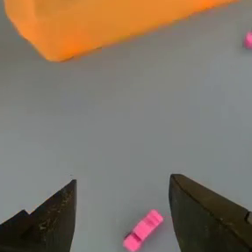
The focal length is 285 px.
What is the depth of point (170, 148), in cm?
23.1
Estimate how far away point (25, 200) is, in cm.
24.3
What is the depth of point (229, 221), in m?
0.07
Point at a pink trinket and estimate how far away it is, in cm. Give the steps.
Position in the image: (143, 230)
Edge pixels: (127, 249), (159, 212)
Apparent span = √((159 − 127)² + (249 − 212)²) = 49 px
True span ≈ 3.4 cm
Depth = focal length × true span ÷ apparent span = 285 × 3.4 ÷ 49 = 19.8 cm
